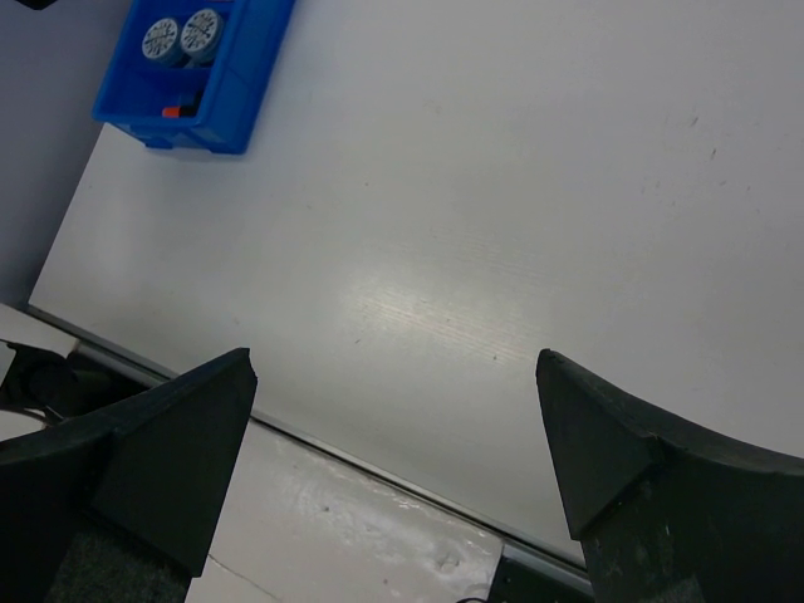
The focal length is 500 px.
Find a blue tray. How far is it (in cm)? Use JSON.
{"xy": [141, 87], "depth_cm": 68.0}
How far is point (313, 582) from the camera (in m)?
0.476
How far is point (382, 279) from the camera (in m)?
0.525
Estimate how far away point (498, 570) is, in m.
0.418
